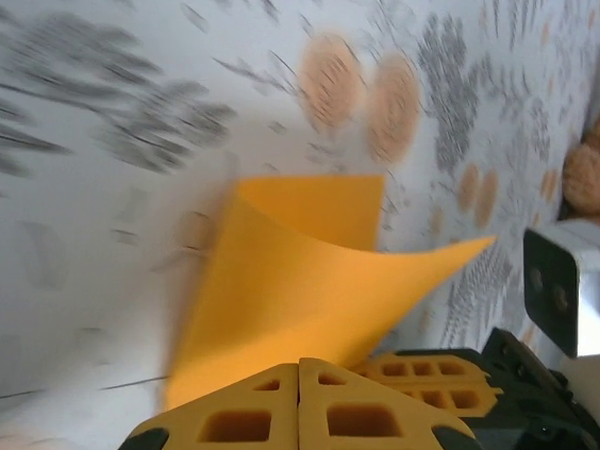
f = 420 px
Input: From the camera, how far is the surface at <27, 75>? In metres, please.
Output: Roughly 0.070 metres.
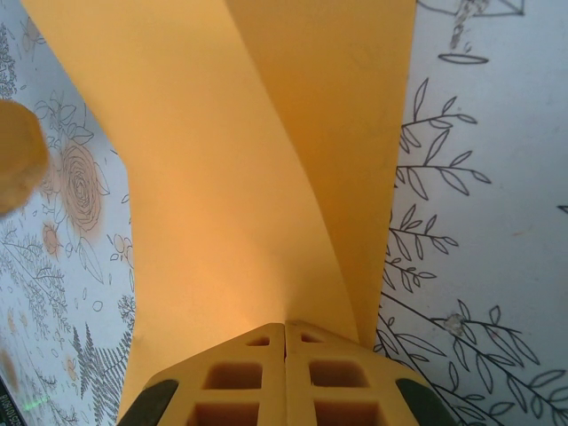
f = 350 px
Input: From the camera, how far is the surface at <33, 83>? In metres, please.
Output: Roughly 0.170 metres.
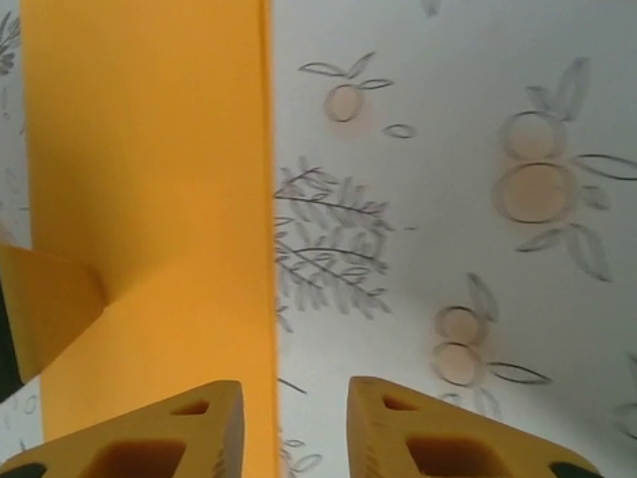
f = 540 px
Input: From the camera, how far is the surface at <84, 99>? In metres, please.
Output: Roughly 0.166 metres.
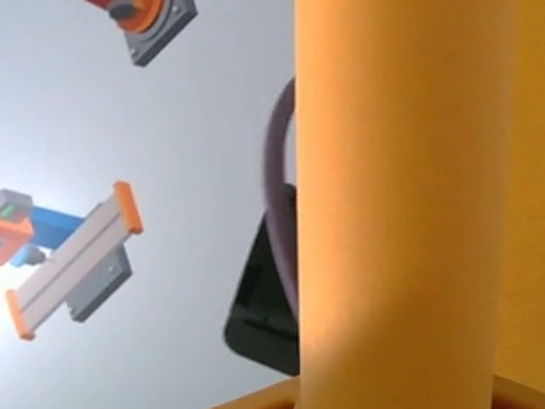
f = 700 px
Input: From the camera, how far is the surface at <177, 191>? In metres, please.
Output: Roughly 0.705 metres.
